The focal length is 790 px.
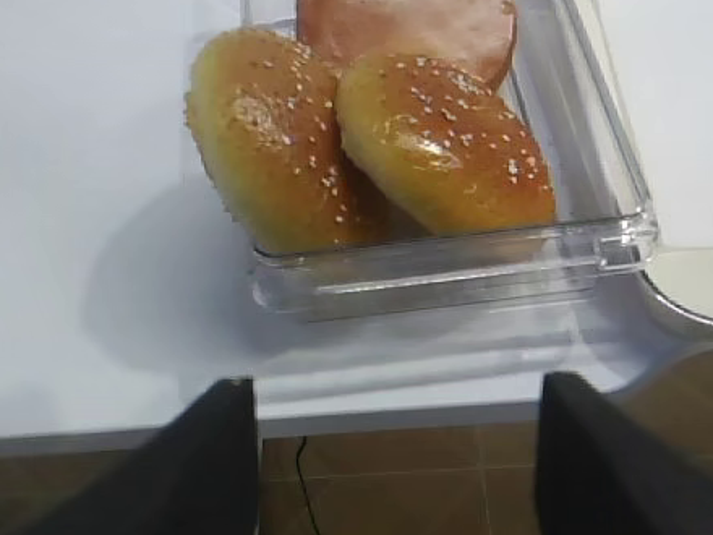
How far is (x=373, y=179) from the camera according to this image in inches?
9.97

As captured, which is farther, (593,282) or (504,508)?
(504,508)

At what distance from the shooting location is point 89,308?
1.000ft

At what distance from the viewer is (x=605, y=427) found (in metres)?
0.098

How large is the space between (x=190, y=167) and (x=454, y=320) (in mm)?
137

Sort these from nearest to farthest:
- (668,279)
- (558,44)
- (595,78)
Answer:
(668,279), (595,78), (558,44)

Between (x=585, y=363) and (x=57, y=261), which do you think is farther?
(x=57, y=261)

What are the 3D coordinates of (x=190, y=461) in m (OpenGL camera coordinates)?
(-0.019, -0.022, -0.090)

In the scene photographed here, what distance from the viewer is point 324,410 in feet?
0.891

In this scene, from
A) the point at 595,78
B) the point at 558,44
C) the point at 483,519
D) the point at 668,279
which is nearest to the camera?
the point at 668,279

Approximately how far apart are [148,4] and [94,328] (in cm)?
19.6

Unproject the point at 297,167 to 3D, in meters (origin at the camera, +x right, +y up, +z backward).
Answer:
(-0.019, 0.031, -0.251)

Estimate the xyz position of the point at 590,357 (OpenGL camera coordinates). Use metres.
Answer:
(0.083, -0.032, -0.278)

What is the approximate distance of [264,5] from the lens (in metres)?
0.408

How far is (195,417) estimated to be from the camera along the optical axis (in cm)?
10.1

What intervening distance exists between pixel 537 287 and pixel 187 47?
0.222 m

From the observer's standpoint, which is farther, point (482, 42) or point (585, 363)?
point (482, 42)

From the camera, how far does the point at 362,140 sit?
0.820ft

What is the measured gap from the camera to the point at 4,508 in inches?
42.00

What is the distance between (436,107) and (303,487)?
0.876 m

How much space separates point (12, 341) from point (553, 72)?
0.252 metres

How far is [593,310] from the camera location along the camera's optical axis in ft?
0.950

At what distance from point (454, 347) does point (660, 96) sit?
0.166 m
